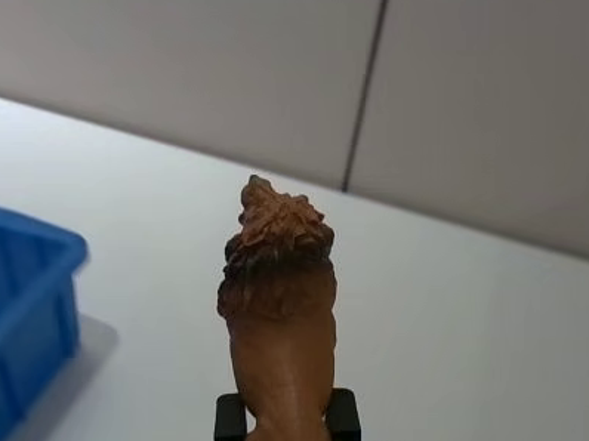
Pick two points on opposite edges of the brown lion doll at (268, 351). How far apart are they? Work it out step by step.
Physical size ≈ 3.0 cm
Edge pixels: (230, 351), (333, 353)
Apparent size = √((333 - 230)² + (353 - 351)²) = 103 px
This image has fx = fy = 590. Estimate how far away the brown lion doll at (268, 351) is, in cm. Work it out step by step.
Depth = focal length × physical size / apparent size = 590 × 3.0 / 103 = 17.2 cm
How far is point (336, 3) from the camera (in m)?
0.42
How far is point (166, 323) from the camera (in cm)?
36.0
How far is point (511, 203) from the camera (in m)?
0.46
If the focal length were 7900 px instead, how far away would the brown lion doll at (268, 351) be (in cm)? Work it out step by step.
Depth = focal length × physical size / apparent size = 7900 × 3.0 / 103 = 230.1 cm
